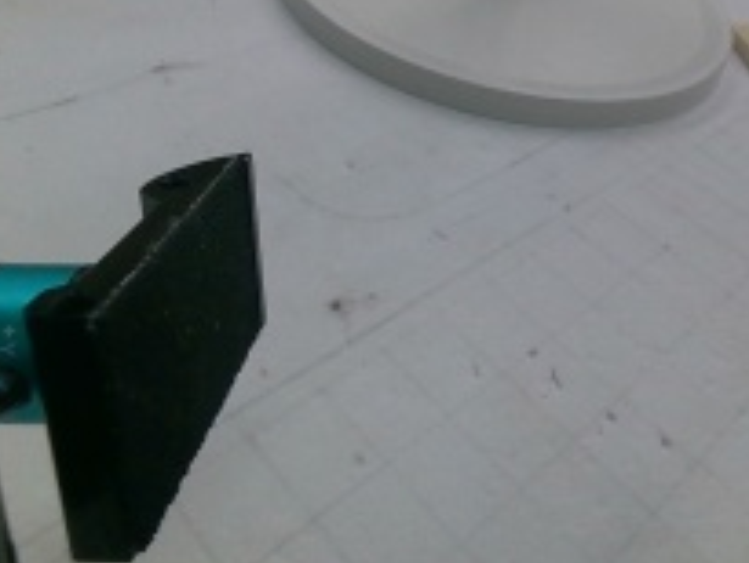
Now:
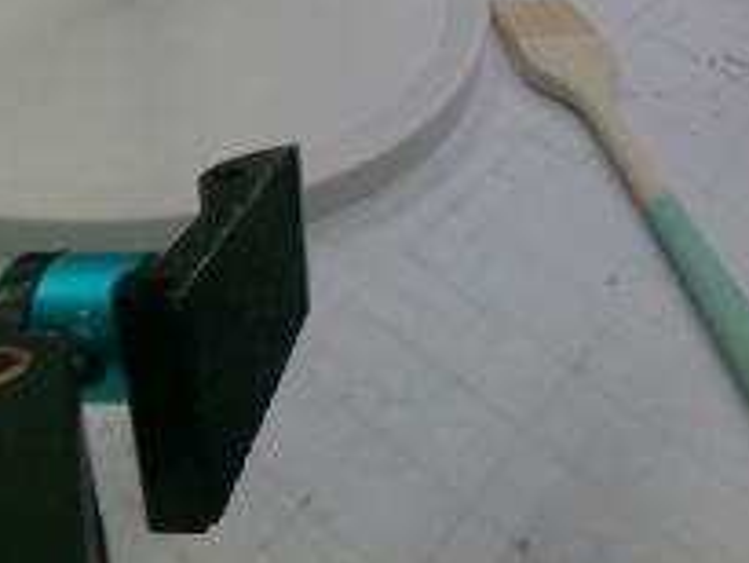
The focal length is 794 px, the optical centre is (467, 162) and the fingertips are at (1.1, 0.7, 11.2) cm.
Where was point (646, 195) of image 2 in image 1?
out of view
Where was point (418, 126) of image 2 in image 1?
[698, 81]
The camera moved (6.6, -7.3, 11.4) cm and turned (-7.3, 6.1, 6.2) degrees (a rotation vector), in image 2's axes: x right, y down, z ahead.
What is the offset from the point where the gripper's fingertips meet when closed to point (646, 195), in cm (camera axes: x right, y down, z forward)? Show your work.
Same point in image 1: out of view, so can't triangulate
Depth ≈ 21.4 cm
Right of the camera = (x - centre x) * depth / focal length = (646 - 467) * 21.4 / 794 = 4.8 cm
Down from the camera = (y - centre y) * depth / focal length = (195 - 162) * 21.4 / 794 = 0.9 cm
Offset = (right, down, depth) - fingertips = (4.8, 0.9, 21.4) - (1.1, 0.7, 11.2) = (3.7, 0.2, 10.2) cm
Between the fingers? no
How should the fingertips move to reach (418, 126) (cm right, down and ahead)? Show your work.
Same point in image 1: (698, 81)
Lens distortion: small
With the camera's turn undone = (698, 81) rotated by (7.3, -6.1, -6.2) degrees = (598, -40)
Disparity in x = 598 - 418 = 180 px
Pixels from centre = 598 - 467 = 131 px
Depth = (focal length * move right - pixels from centre * move ahead) / disparity = (794 * 6.6 - 131 * 11.4) / 180 = (5240.4 - 1493.4) / 180 = 3747 / 180 = 20.8 cm
Right of the camera = (x - centre x) * depth / focal length = (418 - 467) * 20.8 / 794 = -1.3 cm
Down from the camera = (y - centre y) * depth / focal length = (126 - 162) * 20.8 / 794 = -0.9 cm
Offset = (right, down, depth) - fingertips = (-1.3, -0.9, 20.8) - (1.1, 0.7, 11.2) = (-2.4, -1.6, 9.6) cm
Between the fingers? no
